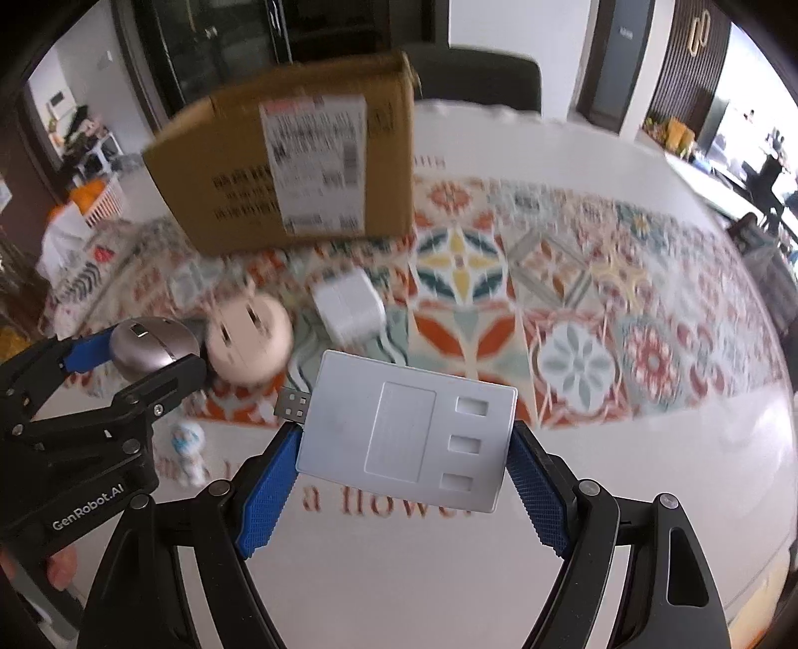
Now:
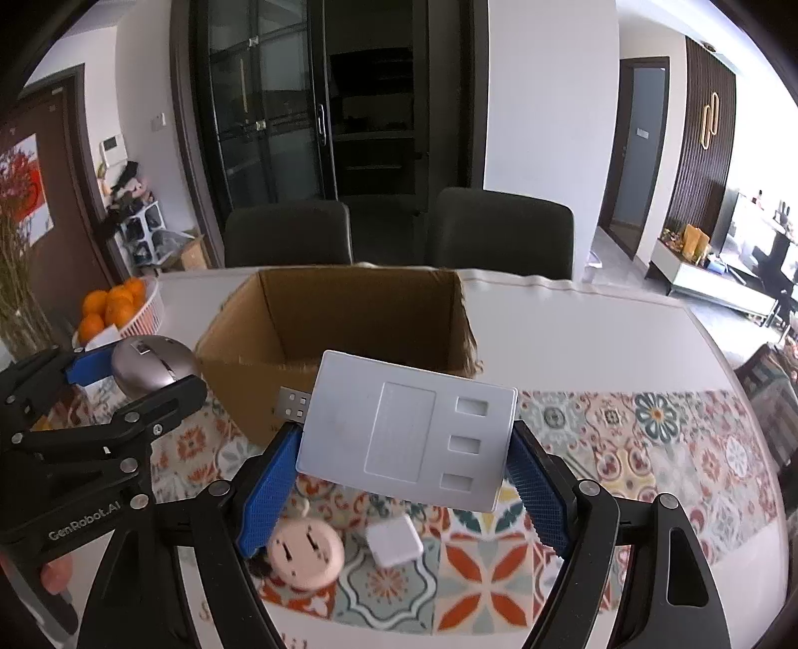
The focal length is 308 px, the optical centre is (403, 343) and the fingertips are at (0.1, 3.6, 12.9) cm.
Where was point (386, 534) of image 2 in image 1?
[340, 299]
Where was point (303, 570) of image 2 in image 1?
[242, 350]
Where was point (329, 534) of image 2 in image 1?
[273, 304]
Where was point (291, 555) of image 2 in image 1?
[229, 335]
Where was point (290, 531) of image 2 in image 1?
[230, 311]
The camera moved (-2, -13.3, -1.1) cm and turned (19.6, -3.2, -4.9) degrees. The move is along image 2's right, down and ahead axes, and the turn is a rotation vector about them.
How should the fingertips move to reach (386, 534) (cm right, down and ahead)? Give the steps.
In image 1: (340, 299)
Lens distortion: too large to triangulate
Depth by eye ~ 23.6 cm
Right of the camera ~ -1.5 cm
Down from the camera ~ 17.0 cm
Offset = (right, down, depth) - fingertips = (-1.5, 17.0, 23.6) - (0.1, 3.6, 12.9) = (-1.6, 13.4, 10.7) cm
Would closing now pinch that exact spot? no
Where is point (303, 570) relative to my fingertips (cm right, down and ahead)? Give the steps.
In image 1: (242, 350)
Lens distortion: too large to triangulate
Depth by eye ~ 20.3 cm
Right of the camera ~ -8.6 cm
Down from the camera ~ 19.7 cm
Offset = (right, down, depth) - fingertips = (-8.6, 19.7, 20.3) - (0.1, 3.6, 12.9) = (-8.7, 16.1, 7.4) cm
Would closing now pinch that exact spot? no
